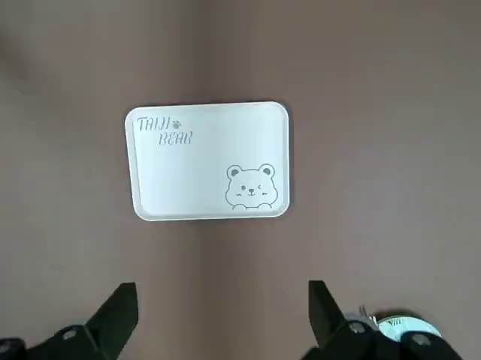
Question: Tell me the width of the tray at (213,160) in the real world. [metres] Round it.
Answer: Maybe 0.31 m.

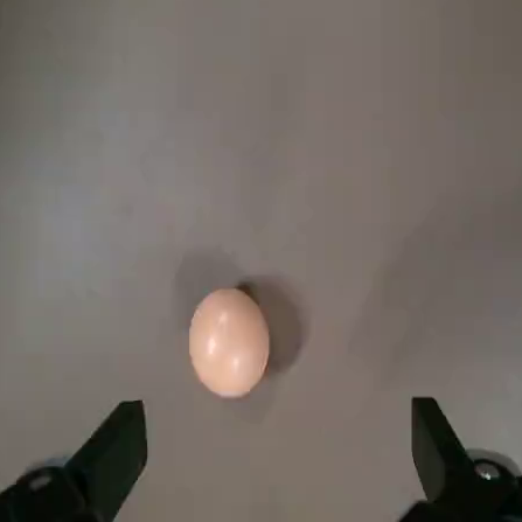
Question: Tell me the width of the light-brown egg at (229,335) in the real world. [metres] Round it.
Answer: Maybe 0.04 m.

